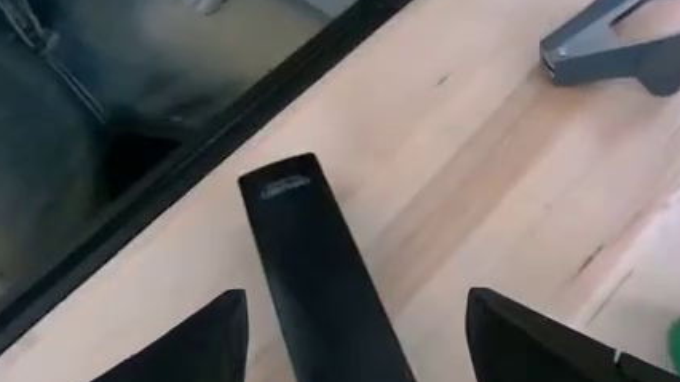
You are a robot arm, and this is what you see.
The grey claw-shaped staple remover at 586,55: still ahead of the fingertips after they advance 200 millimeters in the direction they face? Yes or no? no
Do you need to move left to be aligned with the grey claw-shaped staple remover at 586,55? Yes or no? no
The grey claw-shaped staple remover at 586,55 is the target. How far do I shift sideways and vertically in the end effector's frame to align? 93 millimeters to the right, 48 millimeters up
